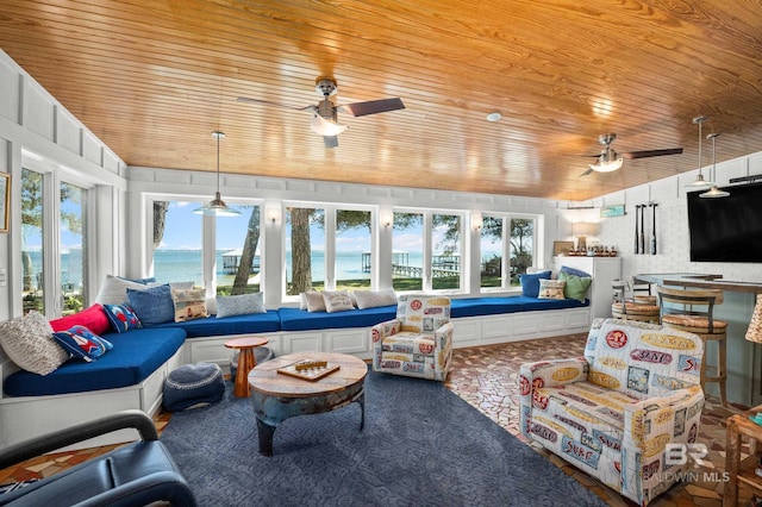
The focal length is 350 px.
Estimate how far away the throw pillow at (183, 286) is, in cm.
441.4
